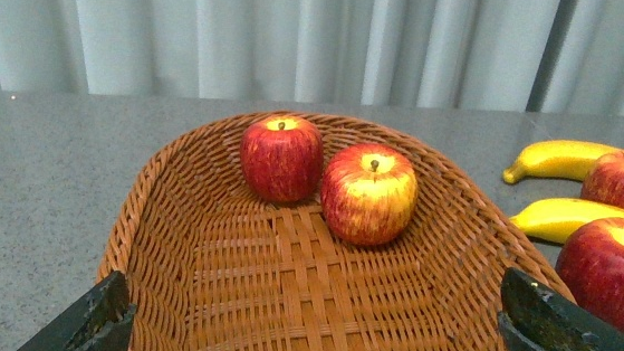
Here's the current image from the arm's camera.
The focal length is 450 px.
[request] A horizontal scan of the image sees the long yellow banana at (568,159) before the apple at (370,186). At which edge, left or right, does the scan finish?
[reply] Left
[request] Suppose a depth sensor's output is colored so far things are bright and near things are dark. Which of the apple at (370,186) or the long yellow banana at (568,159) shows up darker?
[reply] The apple
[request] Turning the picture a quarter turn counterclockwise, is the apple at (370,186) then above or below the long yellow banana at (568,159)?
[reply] Below
